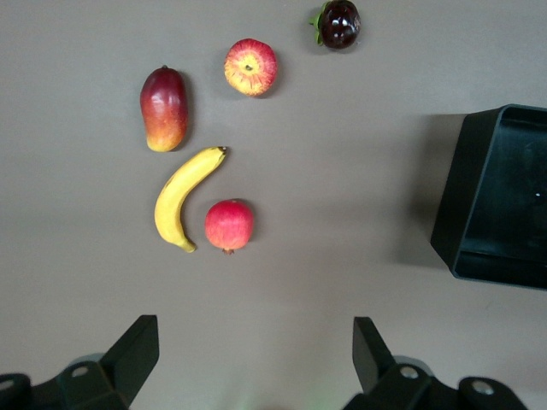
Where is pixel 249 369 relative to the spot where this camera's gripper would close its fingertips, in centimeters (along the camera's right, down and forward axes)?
(-4.3, 25.5, 48.5)

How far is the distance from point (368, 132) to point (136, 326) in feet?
1.53

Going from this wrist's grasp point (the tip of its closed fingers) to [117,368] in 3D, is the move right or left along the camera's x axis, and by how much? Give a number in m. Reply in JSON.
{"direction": "left", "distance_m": 0.045}

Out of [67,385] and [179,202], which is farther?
[179,202]

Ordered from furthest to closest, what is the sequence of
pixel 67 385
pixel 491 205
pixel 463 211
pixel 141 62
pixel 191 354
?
pixel 191 354 → pixel 491 205 → pixel 141 62 → pixel 463 211 → pixel 67 385

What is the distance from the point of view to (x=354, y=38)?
45.1 centimetres

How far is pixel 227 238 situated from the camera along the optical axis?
0.51 meters

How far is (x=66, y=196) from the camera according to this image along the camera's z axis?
1.869 feet

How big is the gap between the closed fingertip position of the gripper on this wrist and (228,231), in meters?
0.34

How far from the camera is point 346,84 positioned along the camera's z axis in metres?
0.50

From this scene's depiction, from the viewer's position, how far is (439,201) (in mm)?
546

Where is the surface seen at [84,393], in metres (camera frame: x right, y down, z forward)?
(-0.054, 0.052, 0.093)

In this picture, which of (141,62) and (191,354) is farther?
(191,354)

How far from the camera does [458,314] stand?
59.9 cm

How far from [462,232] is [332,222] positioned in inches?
7.71

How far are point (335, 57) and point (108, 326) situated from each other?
63.1 cm

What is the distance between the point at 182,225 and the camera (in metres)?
0.57

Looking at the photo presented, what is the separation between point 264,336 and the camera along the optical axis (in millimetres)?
628

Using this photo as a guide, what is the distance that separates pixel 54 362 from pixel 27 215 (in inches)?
12.21

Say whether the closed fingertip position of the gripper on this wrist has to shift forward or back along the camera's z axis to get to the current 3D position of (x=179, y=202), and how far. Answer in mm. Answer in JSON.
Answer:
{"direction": "forward", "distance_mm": 368}

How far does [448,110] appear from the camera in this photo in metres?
0.51

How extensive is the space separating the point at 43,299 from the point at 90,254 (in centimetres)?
14.3

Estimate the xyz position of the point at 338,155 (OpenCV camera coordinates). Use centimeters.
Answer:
(9.9, -8.6, 53.2)

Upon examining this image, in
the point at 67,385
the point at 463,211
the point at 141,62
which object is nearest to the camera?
the point at 67,385

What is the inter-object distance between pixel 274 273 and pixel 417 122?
0.34 metres

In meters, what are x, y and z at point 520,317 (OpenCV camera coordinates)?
(0.445, 0.198, 0.596)
